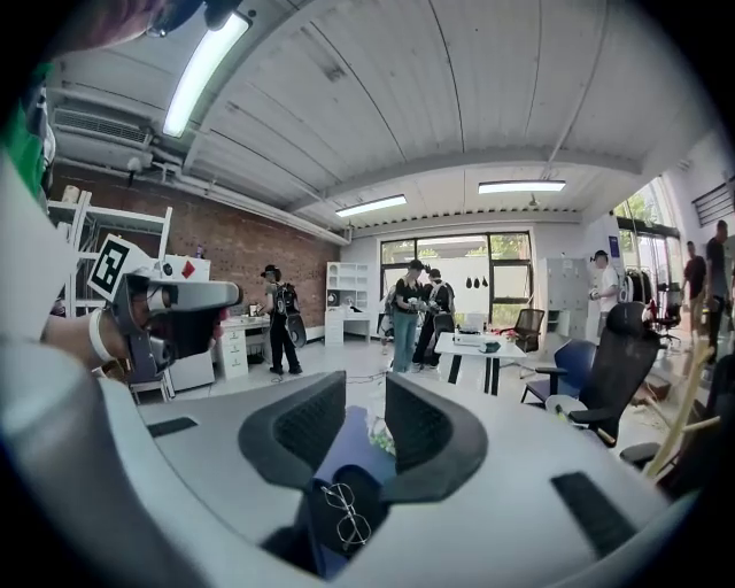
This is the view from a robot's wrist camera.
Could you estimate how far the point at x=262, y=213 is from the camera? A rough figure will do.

2.7 m

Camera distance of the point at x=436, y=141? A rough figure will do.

1.6 m

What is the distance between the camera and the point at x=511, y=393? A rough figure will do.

1.6 m

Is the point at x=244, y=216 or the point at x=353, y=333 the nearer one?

the point at x=244, y=216

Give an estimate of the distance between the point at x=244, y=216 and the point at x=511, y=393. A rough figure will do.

4.9 m

